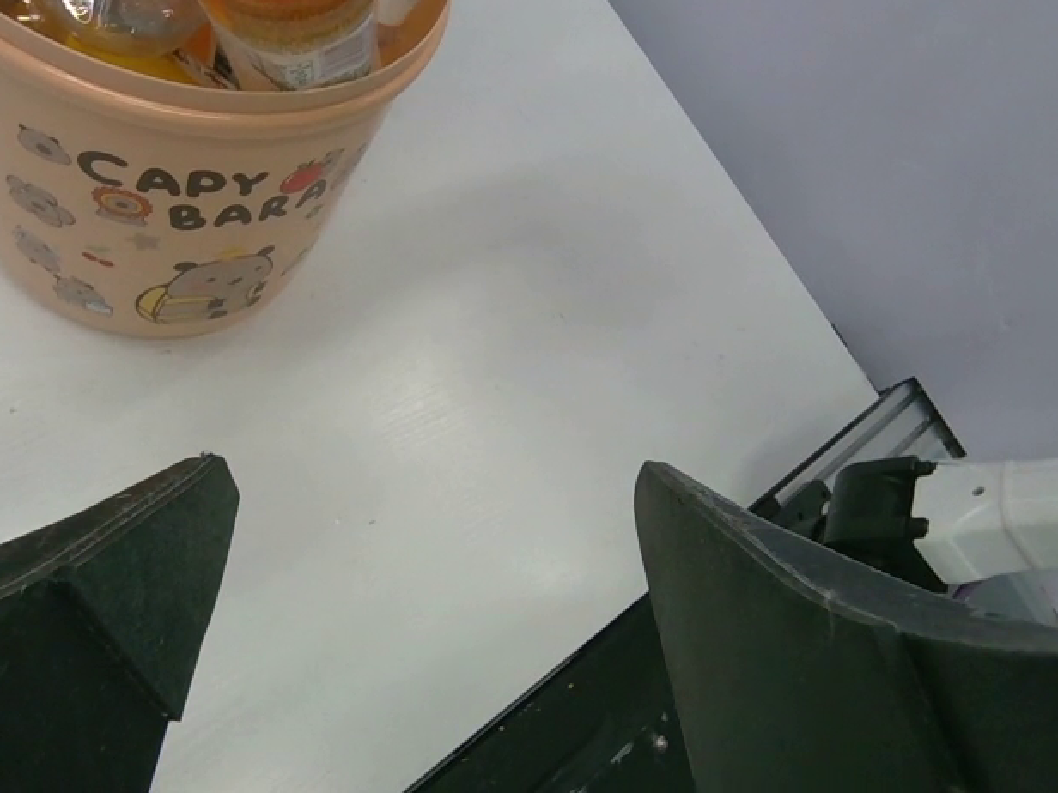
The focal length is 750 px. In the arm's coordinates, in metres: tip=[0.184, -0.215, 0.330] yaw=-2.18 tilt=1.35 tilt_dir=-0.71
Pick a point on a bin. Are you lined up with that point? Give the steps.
Bin: pixel (153, 187)
Where the gripper would land if it went straight down: (224, 640)
Error right in the image ≈ -0.073 m
Error up in the image ≈ 0.153 m
Image right, in the arm's axes = (cos(yaw), sin(yaw)) = (cos(-2.18), sin(-2.18)) = (-0.572, -0.820)
Image up, in the arm's axes = (-sin(yaw), cos(yaw)) = (0.820, -0.572)
Move = error right · image right + error up · image up = -0.073 · (-0.572, -0.820) + 0.153 · (0.820, -0.572) = (0.167, -0.028) m
New position = tip + move = (0.184, -0.215) + (0.167, -0.028) = (0.351, -0.243) m
Length of the move = √(0.167² + (-0.028)²) = 0.169 m
Lined up (within 0.02 m)? 0.169 ≥ 0.02, so no
